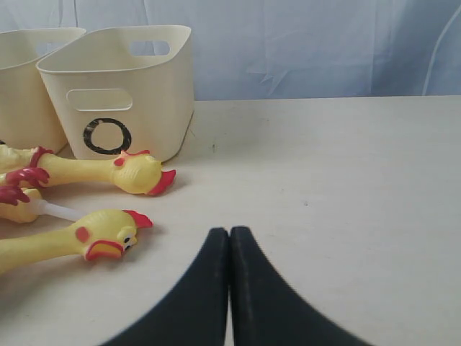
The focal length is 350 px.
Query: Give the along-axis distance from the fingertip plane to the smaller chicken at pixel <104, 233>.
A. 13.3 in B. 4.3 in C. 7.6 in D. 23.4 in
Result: C
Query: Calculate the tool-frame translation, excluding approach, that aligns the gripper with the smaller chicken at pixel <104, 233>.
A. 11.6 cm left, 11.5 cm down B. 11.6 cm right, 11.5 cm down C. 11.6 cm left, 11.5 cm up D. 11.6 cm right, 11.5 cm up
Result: A
